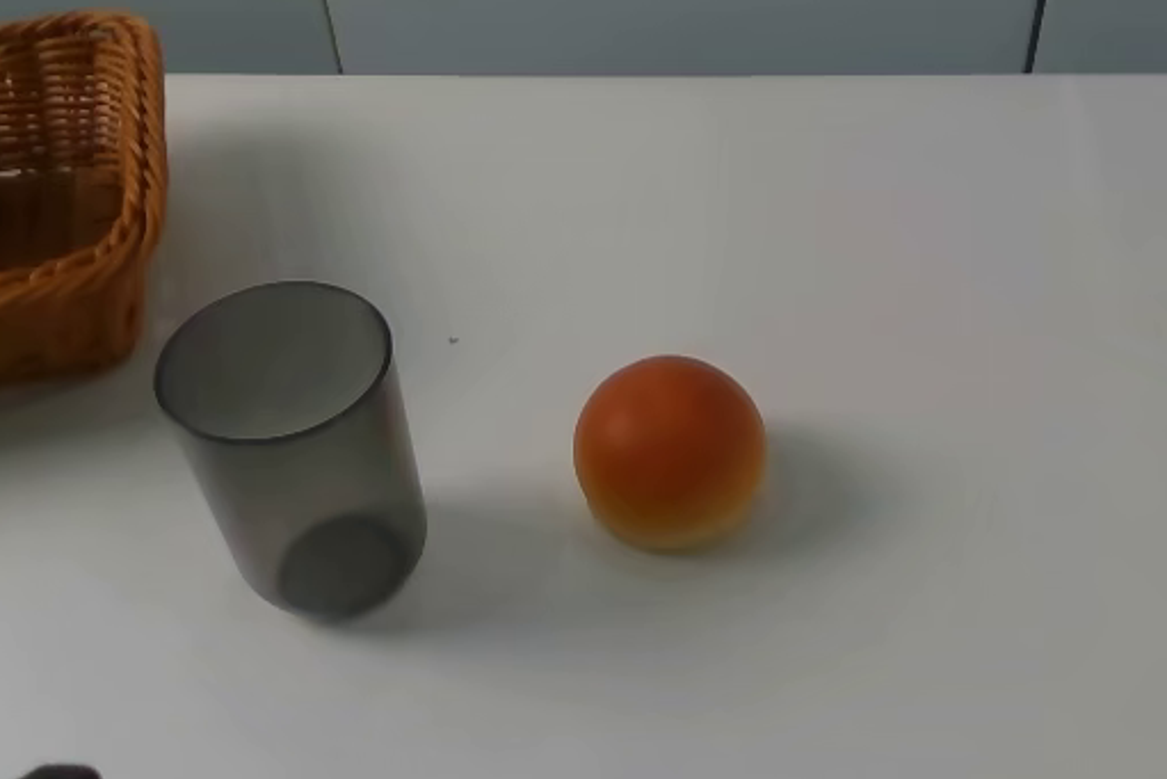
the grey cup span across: 63 millimeters
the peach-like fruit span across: 63 millimeters
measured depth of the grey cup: 382 millimeters
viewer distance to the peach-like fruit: 437 millimeters
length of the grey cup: 110 millimeters
